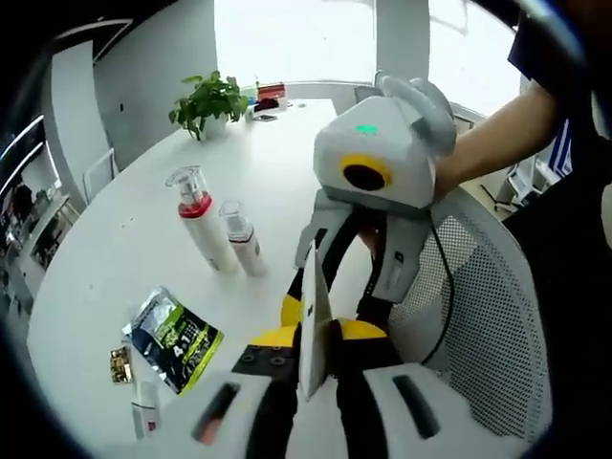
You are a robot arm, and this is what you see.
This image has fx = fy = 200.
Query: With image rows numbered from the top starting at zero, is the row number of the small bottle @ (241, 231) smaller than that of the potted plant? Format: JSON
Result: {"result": "no"}
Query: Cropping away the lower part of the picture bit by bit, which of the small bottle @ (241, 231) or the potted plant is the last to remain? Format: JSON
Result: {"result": "the potted plant"}
